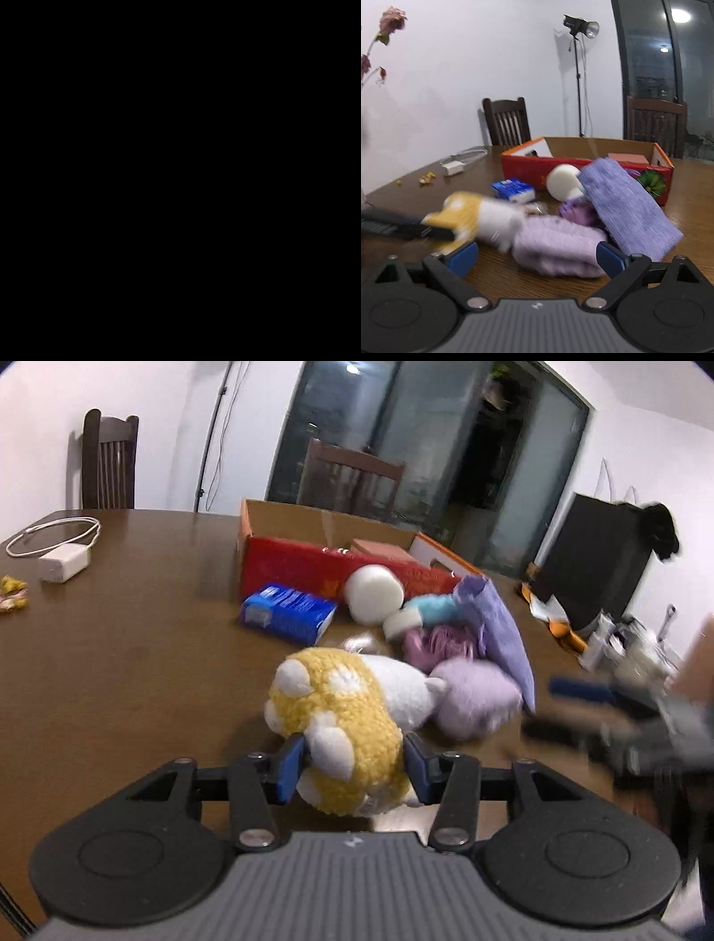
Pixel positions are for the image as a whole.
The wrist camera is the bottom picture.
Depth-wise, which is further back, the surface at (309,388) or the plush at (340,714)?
surface at (309,388)
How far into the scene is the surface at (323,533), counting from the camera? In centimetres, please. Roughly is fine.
53
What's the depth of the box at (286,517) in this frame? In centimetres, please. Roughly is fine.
49
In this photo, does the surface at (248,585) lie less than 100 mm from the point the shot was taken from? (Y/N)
N
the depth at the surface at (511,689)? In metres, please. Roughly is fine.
0.26
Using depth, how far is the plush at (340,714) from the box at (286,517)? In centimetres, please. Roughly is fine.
44
